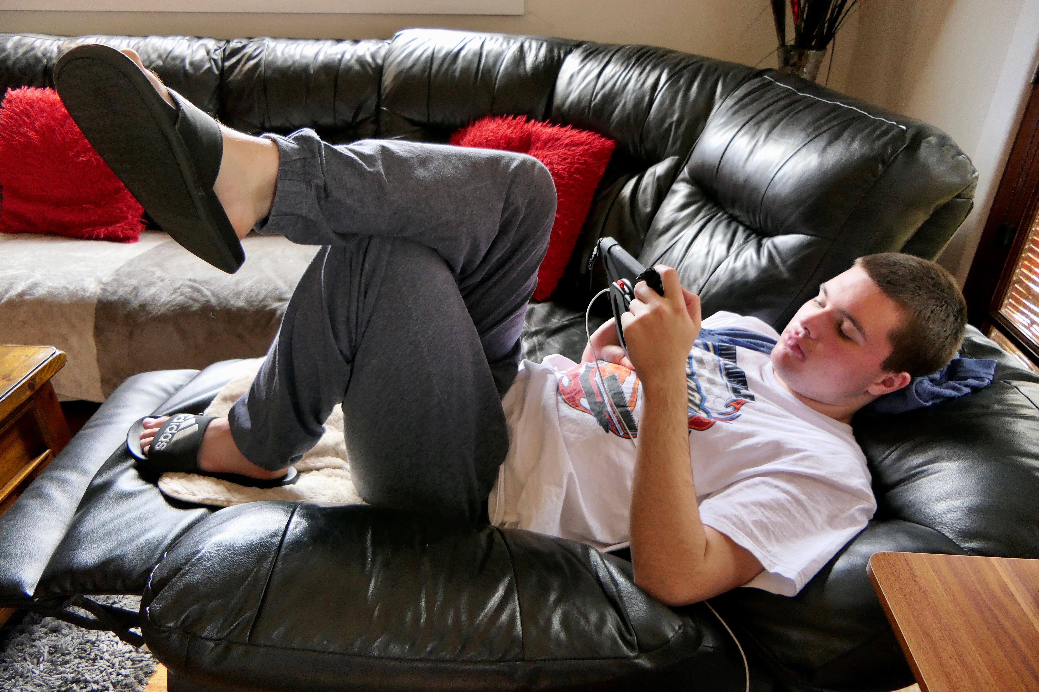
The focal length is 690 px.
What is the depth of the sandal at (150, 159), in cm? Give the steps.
Edges: (71, 49), (244, 260)
Real size ≈ 34.0 cm
Size in the image = √((244 − 71)² + (260 − 49)²) = 273 px
Depth = focal length × real size ÷ size in the image = 690 × 34.0 ÷ 273 = 85.9 cm
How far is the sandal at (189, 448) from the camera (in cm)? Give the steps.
Edges: (126, 444), (296, 470)
Real size ≈ 27.4 cm
Size in the image = √((296 − 126)² + (470 − 444)²) = 172 px
Depth = focal length × real size ÷ size in the image = 690 × 27.4 ÷ 172 = 109.9 cm
